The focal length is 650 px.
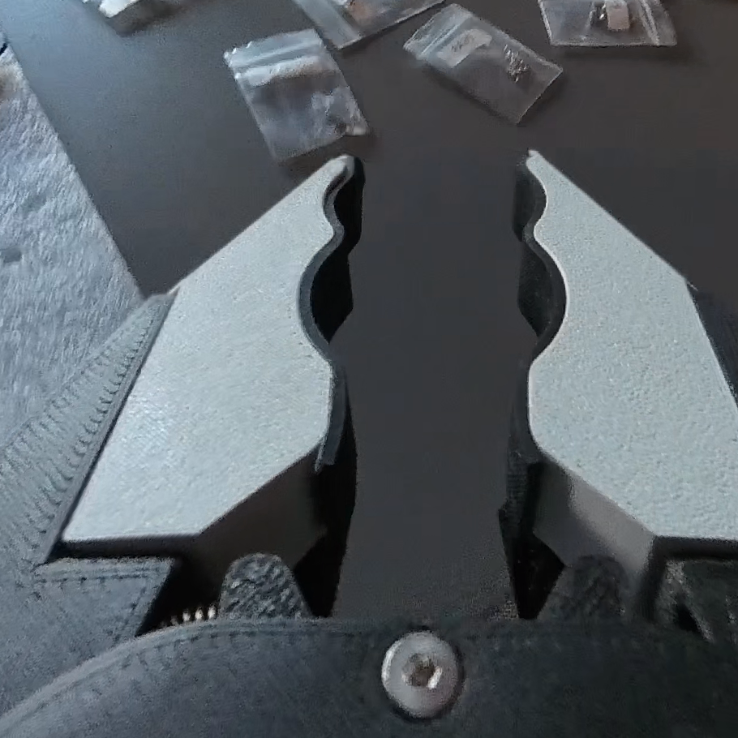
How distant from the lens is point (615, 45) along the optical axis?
266mm

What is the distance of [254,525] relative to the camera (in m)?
0.074

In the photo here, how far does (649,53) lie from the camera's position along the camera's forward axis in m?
0.265

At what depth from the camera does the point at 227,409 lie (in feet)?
0.270

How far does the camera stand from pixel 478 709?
55mm

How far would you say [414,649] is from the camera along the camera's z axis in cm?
5.9

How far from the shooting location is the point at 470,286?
0.224 meters

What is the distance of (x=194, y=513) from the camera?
0.073 meters
